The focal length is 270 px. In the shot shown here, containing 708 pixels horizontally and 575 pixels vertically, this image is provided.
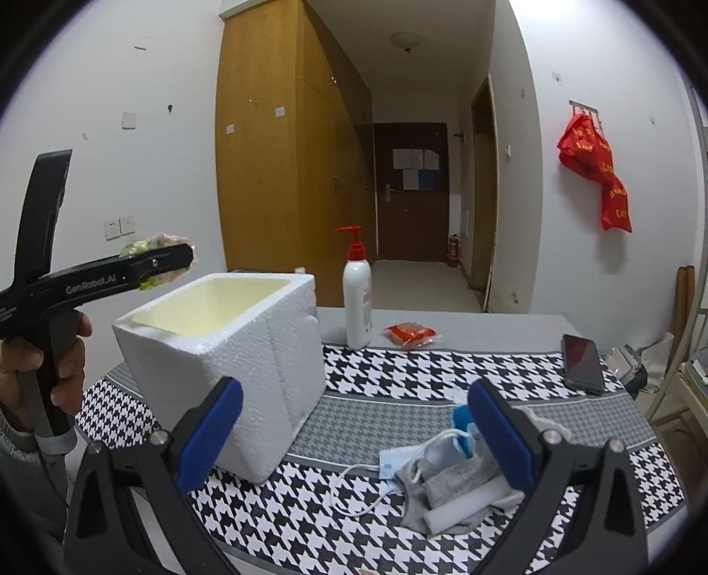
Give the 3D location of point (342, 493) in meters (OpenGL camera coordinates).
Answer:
(-0.012, -0.183, -0.211)

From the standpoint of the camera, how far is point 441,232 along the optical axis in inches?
144.63

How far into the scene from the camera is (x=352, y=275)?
1.350 ft

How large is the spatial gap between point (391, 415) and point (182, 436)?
282mm

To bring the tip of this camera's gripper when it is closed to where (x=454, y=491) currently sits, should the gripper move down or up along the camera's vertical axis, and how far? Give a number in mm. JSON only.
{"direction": "down", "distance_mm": 126}

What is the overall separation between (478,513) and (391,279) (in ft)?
10.12

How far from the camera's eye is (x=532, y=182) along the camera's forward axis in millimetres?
1093

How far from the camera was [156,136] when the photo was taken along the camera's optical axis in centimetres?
91.8

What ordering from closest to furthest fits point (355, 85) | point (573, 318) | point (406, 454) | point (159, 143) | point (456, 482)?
1. point (456, 482)
2. point (406, 454)
3. point (159, 143)
4. point (573, 318)
5. point (355, 85)

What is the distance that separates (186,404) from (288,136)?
1.50 metres

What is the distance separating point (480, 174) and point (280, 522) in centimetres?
289.4

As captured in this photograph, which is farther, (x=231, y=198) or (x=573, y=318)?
(x=231, y=198)

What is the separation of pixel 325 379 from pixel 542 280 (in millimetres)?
1282

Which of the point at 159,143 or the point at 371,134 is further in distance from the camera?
the point at 371,134

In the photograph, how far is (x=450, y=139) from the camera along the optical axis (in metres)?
3.12

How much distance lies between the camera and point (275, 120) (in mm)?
1248

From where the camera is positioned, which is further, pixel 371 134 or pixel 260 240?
pixel 371 134

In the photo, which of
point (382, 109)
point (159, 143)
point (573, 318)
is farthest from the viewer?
point (382, 109)

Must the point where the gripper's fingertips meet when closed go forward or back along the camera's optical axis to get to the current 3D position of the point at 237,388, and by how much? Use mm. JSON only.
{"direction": "back", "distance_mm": 27}

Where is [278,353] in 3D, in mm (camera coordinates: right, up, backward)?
(-69, -47, -239)

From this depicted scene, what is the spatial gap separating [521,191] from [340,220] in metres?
1.43

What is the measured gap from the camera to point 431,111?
118.90 inches

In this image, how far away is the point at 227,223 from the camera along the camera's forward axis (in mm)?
1568

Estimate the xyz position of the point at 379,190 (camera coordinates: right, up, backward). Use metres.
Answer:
(0.358, 1.584, -3.660)

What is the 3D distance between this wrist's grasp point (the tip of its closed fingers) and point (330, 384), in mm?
259

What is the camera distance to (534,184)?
3.534ft

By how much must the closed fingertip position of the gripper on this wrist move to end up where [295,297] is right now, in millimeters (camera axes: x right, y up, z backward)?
(-59, 40, -136)
